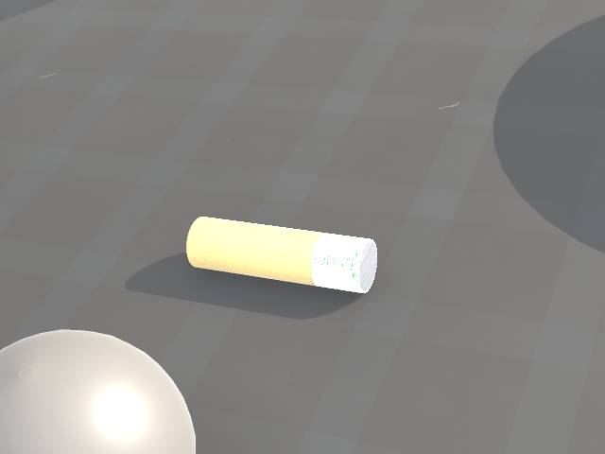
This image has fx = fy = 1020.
the battery at x=283, y=253 camera range: 13.5 inches
the surface at x=513, y=310 distance to camera: 12.8 inches
Euclidean distance the surface at x=513, y=310 to the battery at x=283, y=253: 3.1 inches
